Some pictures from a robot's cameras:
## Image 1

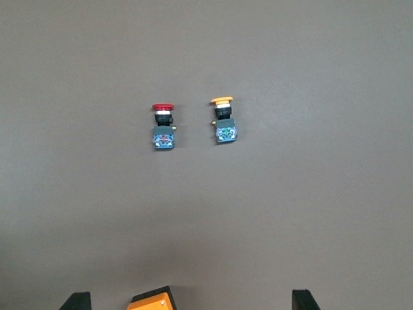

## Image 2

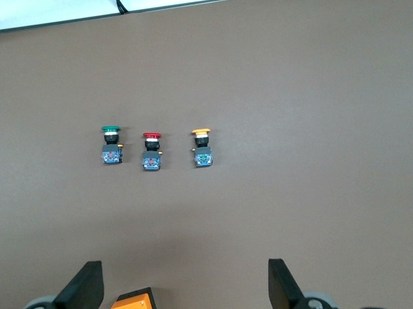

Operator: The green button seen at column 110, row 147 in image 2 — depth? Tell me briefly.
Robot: Estimated at 57.8 cm.
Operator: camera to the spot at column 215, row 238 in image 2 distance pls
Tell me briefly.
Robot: Around 60.0 cm.
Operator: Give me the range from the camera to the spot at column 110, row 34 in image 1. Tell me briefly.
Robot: I'd estimate 61.8 cm.
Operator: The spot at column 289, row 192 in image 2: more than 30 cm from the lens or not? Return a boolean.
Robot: true
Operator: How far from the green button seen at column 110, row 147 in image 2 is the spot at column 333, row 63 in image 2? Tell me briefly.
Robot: Close to 50.9 cm.
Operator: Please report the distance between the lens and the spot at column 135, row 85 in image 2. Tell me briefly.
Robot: 61.4 cm, roughly.
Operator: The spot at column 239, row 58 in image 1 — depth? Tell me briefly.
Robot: Somewhere near 61.5 cm.
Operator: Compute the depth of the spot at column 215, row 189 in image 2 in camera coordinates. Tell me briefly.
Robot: 60.5 cm from the camera.
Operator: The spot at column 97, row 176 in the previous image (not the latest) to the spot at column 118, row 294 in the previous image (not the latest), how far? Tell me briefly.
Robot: roughly 22.3 cm
